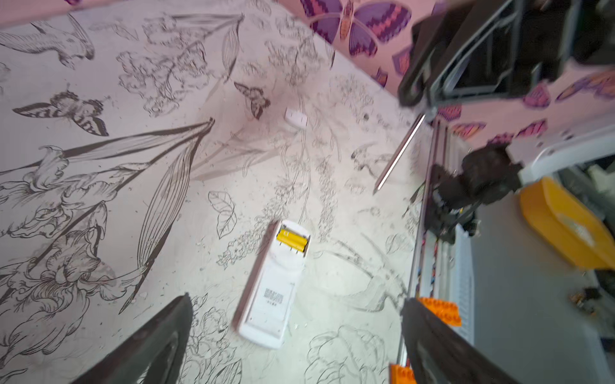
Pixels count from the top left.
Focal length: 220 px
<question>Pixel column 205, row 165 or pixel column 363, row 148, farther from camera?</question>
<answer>pixel column 363, row 148</answer>
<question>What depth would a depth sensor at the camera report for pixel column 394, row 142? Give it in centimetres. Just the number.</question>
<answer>54.2</answer>
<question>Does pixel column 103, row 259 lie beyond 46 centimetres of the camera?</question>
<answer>No</answer>
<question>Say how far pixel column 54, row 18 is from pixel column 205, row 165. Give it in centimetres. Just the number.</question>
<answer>32.9</answer>
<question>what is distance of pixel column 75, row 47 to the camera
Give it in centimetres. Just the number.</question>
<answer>33.1</answer>
